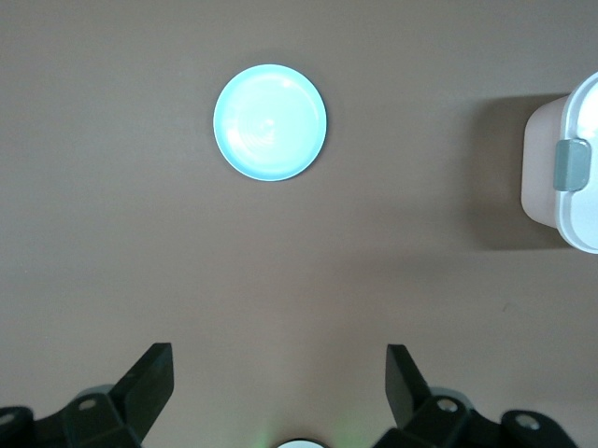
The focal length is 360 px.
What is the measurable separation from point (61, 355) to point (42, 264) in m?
0.181

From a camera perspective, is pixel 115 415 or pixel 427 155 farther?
pixel 427 155

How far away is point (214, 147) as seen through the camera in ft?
2.027

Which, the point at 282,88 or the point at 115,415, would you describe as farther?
the point at 282,88

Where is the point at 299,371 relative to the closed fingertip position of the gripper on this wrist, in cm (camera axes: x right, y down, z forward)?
(0.6, 20.9, 52.0)

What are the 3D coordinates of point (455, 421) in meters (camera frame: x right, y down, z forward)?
(0.042, 0.053, 0.098)

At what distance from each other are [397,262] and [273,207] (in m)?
0.240

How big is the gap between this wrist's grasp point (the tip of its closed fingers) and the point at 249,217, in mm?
486

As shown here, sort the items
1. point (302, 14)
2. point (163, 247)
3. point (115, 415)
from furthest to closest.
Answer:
point (163, 247) > point (302, 14) > point (115, 415)

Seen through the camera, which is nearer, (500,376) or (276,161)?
(276,161)

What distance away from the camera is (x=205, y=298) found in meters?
0.665

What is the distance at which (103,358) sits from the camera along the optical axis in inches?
27.25

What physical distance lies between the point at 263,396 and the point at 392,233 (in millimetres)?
397

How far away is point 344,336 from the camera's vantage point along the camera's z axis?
2.196 ft

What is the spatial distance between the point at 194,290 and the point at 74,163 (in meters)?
0.307

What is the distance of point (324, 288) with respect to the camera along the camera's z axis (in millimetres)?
655

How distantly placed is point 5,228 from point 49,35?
0.348m

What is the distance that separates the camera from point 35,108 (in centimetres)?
61.6

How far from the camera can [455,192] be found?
0.618 m

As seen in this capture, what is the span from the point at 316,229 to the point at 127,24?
460 mm

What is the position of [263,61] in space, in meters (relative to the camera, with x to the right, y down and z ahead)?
(-0.062, -0.274, 0.591)

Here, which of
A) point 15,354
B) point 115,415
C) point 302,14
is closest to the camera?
point 115,415

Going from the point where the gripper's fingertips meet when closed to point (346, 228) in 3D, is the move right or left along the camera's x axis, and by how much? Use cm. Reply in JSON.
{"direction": "right", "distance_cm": 8.8}

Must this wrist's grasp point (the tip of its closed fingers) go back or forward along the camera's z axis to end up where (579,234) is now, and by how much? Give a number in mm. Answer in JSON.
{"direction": "forward", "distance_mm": 305}

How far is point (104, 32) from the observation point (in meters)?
0.591

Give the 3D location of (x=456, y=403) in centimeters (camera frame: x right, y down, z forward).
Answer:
(4.5, 5.1, 10.5)

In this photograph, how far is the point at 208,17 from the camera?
1.912 feet
